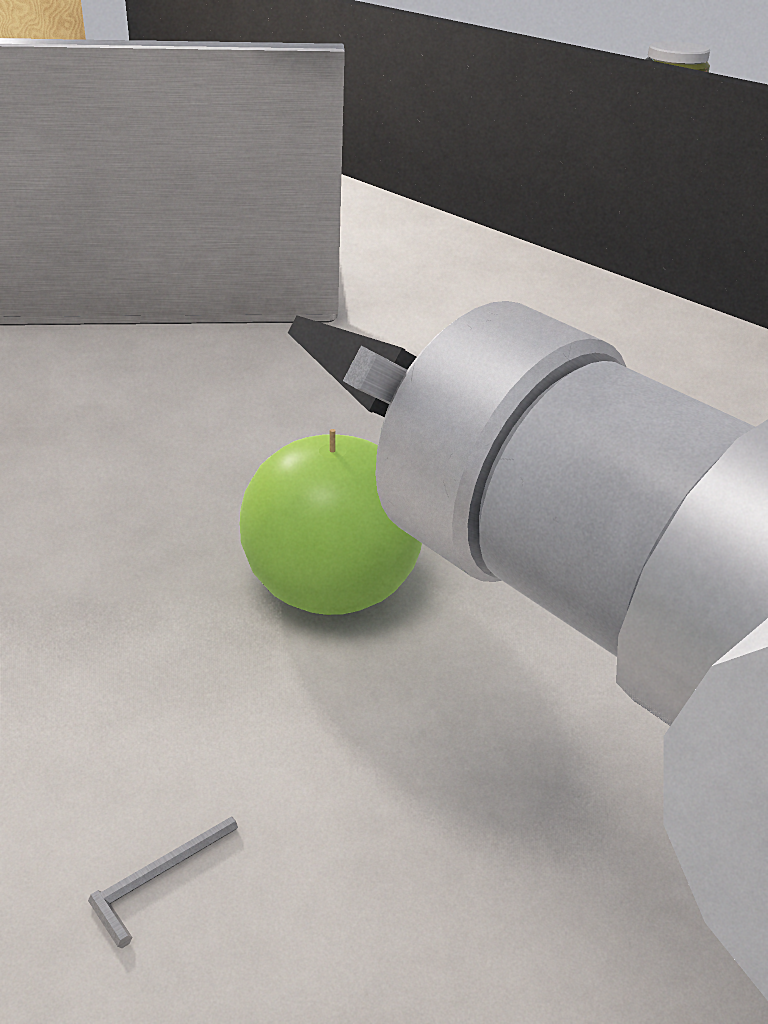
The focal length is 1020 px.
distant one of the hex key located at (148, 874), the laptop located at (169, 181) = The laptop.
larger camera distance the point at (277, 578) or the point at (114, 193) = The point at (114, 193).
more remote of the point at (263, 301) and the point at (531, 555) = The point at (263, 301).
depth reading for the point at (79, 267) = 679 mm.
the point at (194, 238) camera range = 668 mm.
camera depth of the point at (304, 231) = 671 mm.
